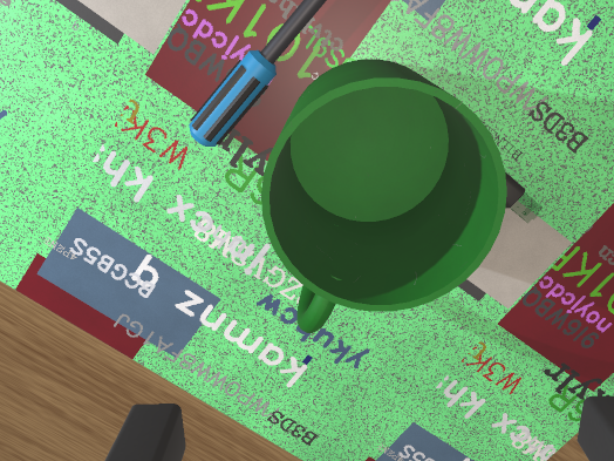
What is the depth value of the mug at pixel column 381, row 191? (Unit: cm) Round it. 31
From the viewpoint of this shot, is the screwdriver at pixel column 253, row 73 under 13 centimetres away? No
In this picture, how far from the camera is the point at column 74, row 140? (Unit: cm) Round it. 31
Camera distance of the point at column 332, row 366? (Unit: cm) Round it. 35
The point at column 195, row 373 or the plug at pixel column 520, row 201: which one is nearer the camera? plug at pixel column 520, row 201
